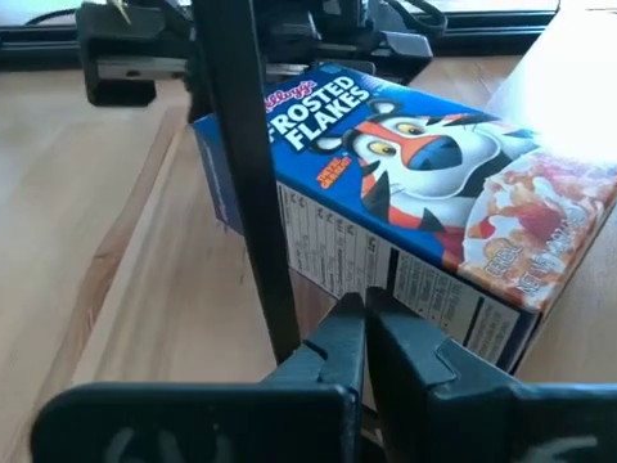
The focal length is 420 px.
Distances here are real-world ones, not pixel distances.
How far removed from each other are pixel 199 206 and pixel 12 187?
12.7 centimetres

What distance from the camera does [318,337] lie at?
0.247 ft

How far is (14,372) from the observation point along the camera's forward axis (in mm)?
175

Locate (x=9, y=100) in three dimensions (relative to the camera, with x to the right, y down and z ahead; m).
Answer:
(-0.254, -0.111, 0.363)

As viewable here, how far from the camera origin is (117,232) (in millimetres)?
236

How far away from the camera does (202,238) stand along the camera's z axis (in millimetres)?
228

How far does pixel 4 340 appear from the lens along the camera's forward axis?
187mm

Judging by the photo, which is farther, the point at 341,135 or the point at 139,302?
the point at 139,302

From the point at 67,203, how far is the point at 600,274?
0.904 ft

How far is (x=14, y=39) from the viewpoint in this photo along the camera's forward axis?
0.422 metres

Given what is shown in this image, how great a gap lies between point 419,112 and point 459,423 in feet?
0.395

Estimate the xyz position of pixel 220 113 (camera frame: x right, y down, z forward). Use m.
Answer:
(-0.015, -0.020, 0.072)

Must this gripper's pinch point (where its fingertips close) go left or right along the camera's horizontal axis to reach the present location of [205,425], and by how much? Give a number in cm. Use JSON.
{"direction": "left", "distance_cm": 2.4}

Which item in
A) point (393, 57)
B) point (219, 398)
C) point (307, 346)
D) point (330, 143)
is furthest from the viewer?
point (393, 57)

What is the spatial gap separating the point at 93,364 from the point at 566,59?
1.082 feet

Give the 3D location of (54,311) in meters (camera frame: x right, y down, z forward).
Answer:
(-0.118, 0.037, 0.197)

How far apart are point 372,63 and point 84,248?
0.183m

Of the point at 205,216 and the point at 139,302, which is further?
the point at 205,216

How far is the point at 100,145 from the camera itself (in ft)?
0.995

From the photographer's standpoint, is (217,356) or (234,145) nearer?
(234,145)

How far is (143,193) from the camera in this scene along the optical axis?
261mm

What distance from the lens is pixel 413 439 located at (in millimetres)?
65

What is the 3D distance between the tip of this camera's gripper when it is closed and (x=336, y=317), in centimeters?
2.6

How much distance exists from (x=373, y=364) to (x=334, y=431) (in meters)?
0.054

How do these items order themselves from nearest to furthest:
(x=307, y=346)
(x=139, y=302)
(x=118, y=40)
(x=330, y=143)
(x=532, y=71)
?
(x=307, y=346)
(x=330, y=143)
(x=118, y=40)
(x=139, y=302)
(x=532, y=71)

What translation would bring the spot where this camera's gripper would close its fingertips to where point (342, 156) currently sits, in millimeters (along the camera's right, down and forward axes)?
(-4, -43, 25)

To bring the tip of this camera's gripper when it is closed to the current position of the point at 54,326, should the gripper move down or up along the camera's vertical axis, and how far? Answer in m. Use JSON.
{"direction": "down", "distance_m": 0.024}
